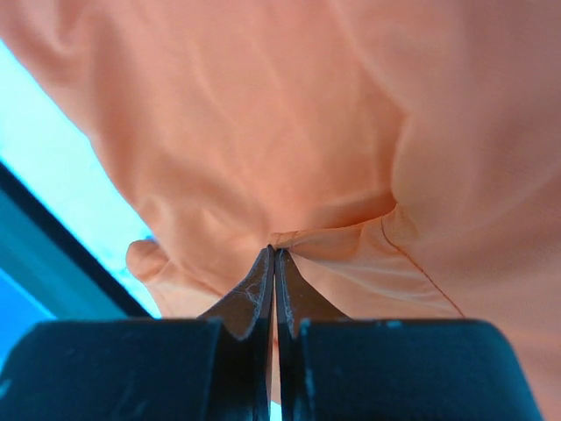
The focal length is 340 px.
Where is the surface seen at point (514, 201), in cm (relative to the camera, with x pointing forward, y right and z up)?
(13.6, 9.4, 0.4)

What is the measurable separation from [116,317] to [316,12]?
1.026ft

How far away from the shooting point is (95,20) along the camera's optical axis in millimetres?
151

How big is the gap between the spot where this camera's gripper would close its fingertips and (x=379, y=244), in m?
0.052

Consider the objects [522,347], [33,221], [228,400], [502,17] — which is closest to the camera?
[228,400]

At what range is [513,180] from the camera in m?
0.132

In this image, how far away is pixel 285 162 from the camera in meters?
0.164

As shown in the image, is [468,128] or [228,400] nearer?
[228,400]

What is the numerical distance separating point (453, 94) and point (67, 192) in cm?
24.4

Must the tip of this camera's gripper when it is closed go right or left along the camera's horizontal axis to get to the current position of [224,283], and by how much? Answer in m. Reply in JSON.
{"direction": "left", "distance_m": 0.032}

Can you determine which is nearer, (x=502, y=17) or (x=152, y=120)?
(x=502, y=17)

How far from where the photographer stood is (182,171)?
18.5 cm

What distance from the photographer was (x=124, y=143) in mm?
179

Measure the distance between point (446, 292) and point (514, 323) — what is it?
3.6cm

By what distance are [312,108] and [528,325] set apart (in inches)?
5.75

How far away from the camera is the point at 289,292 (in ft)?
0.318

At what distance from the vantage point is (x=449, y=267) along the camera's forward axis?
160 mm

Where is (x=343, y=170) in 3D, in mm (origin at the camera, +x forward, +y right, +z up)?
(156, 29, 19)

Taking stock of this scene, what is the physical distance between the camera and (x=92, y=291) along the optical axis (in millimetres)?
308

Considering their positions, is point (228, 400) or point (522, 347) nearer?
point (228, 400)

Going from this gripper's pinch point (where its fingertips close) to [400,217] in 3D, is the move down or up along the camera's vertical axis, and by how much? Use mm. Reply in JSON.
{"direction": "up", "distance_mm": 18}

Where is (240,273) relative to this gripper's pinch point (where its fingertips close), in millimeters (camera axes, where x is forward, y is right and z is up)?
(61, -22, -17)

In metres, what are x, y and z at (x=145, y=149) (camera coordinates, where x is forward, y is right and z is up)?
(0.182, -0.071, 0.033)

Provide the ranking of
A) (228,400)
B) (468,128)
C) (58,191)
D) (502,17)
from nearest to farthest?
(228,400)
(502,17)
(468,128)
(58,191)

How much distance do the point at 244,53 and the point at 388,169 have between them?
0.257ft

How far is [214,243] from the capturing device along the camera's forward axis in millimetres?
200

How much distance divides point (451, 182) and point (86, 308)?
1.115 ft
